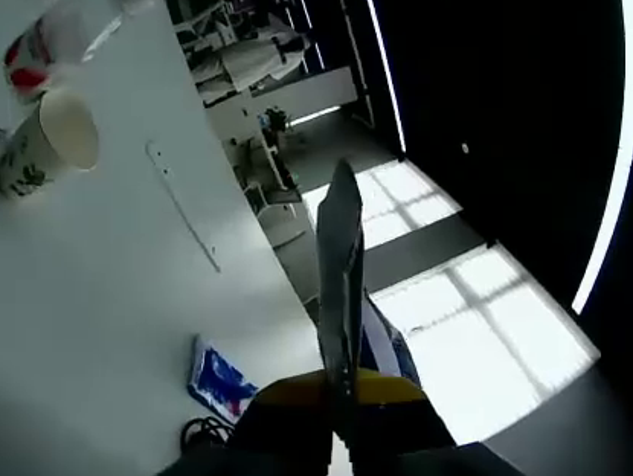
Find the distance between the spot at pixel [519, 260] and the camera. 284.5 cm
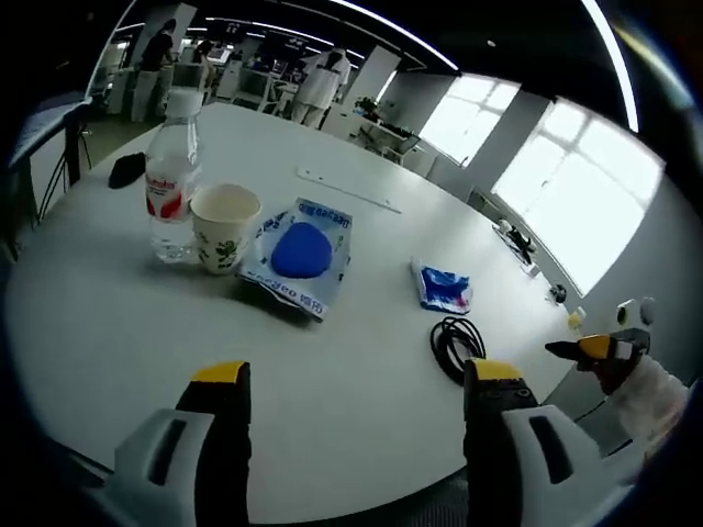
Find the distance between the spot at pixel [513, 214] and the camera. 220.7 cm
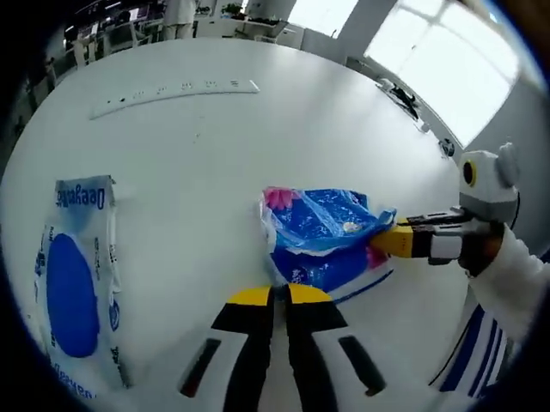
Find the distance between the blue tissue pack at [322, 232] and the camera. 14.3 cm
